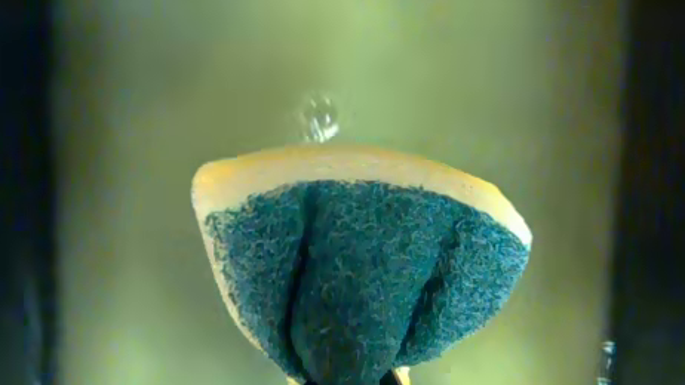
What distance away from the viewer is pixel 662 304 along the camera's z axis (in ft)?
0.503

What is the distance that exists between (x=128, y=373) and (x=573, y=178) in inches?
6.49

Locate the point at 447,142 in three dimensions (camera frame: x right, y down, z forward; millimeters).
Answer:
(35, -16, 159)

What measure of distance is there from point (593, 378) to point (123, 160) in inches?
6.87

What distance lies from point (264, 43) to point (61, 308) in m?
0.115

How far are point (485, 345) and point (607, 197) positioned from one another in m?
0.063

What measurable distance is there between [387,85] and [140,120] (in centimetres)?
8.4

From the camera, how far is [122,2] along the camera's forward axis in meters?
0.165

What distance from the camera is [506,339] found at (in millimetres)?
157

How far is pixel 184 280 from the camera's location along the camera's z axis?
16.5 centimetres

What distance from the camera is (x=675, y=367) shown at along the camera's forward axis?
0.153 m

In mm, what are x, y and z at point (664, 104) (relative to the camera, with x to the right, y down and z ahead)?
(105, -29, 153)

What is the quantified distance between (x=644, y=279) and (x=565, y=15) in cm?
9.0

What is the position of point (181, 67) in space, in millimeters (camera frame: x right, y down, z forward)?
(-54, -42, 164)

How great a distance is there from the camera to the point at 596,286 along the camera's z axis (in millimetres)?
155

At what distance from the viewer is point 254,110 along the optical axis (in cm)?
16.3

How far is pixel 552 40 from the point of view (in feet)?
0.511

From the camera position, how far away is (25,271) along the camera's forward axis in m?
0.169
